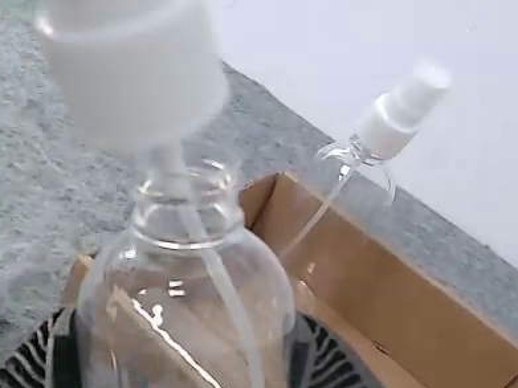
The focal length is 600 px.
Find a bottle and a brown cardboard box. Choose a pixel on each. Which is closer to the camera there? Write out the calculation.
Bottle: pixel (187, 307), depth: about 11.0 cm
Brown cardboard box: pixel (459, 376), depth: about 32.6 cm
Comparison: 11.0 < 32.6
Answer: bottle
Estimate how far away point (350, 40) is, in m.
0.511
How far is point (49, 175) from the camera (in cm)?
35.0
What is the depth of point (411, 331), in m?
0.336
